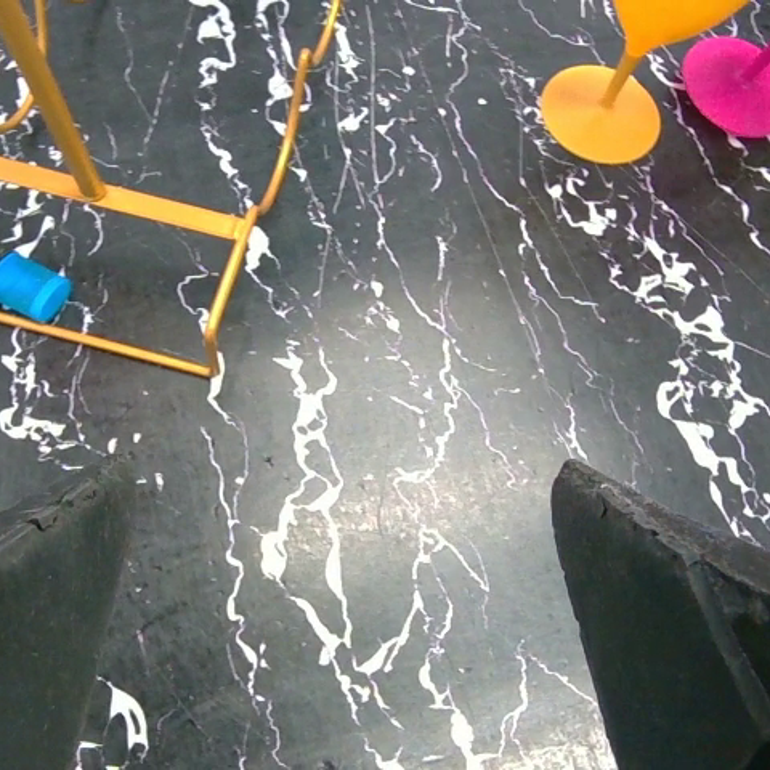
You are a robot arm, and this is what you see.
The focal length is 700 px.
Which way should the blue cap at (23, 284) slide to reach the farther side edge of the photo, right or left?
right
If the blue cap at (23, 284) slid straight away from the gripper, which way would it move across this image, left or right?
left
